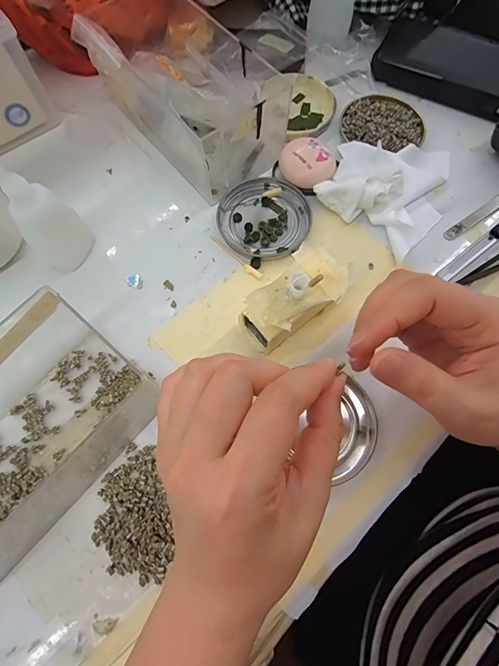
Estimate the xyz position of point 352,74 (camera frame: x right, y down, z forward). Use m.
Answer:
(0.106, -0.264, 0.351)

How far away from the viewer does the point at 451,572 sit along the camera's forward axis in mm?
273

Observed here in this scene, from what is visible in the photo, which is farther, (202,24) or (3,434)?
(202,24)

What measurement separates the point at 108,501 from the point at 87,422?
5.5cm

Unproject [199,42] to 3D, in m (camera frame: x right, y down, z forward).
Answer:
(-0.052, -0.302, 0.357)

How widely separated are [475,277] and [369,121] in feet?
0.573

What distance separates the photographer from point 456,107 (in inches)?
13.47

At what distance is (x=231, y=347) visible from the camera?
0.266m

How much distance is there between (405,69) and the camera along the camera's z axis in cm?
33.4

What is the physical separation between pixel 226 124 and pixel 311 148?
0.277 ft

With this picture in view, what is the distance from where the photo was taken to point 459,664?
0.197 m

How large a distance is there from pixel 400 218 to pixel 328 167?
7.5 cm

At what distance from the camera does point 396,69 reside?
0.339 meters

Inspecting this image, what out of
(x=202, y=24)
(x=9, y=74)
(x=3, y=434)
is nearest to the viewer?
(x=3, y=434)

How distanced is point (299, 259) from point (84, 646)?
281 mm

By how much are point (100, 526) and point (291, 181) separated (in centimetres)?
30.1

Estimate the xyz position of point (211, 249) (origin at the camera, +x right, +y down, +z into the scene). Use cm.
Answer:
(-3.3, -7.1, 29.3)

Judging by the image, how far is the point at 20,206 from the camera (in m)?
0.228

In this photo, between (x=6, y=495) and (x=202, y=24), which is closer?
(x=6, y=495)

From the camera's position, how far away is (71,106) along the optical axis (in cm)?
35.2

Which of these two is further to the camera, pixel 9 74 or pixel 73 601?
pixel 9 74

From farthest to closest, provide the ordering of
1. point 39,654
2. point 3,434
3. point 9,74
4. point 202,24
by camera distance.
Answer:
point 202,24, point 9,74, point 3,434, point 39,654

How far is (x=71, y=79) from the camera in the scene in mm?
367
